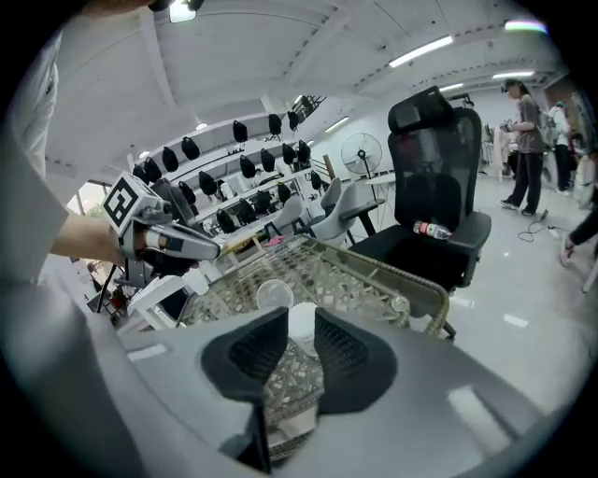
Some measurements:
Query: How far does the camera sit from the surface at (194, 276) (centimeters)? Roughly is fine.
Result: Looks like 50 centimeters.
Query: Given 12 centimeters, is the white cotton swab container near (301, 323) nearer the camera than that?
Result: Nope.
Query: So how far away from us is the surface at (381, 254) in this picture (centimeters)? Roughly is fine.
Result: About 61 centimeters.
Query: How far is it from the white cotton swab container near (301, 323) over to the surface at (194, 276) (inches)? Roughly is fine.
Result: Roughly 22 inches in a straight line.
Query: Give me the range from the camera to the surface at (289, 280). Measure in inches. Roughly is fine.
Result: The surface at (289, 280) sits about 16 inches away.
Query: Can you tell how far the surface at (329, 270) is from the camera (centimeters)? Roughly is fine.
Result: Looks like 39 centimeters.
